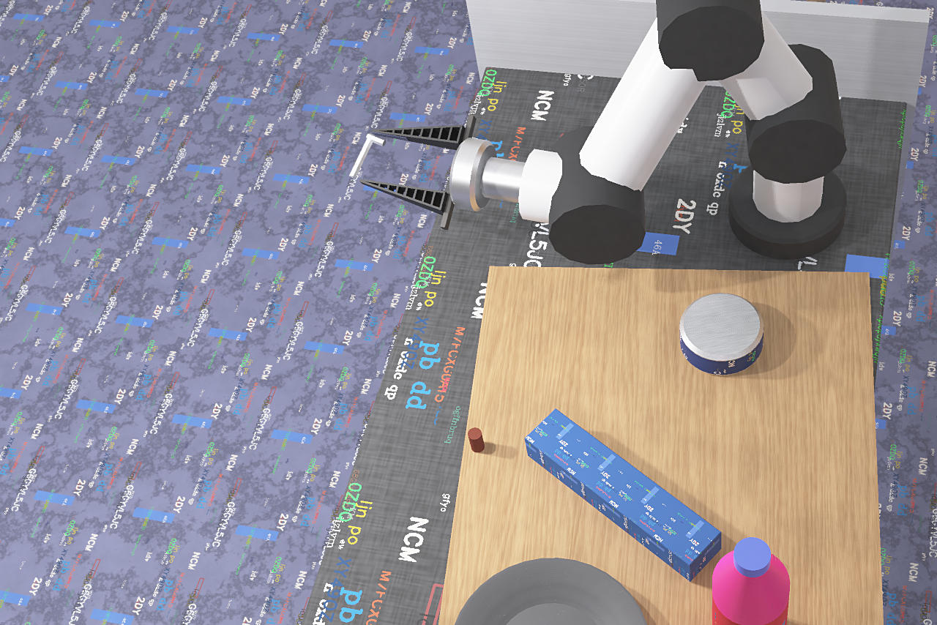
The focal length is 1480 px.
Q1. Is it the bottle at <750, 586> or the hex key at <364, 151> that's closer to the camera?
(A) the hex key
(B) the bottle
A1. B

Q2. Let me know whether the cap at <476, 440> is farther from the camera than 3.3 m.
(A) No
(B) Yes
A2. A

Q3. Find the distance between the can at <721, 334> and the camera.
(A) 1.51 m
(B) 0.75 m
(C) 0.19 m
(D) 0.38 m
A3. A

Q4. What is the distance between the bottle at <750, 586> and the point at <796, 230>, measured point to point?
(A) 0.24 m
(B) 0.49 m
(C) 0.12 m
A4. B

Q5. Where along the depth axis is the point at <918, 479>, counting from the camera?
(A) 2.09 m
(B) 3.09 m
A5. A

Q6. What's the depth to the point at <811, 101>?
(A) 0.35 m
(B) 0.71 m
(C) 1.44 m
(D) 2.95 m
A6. C

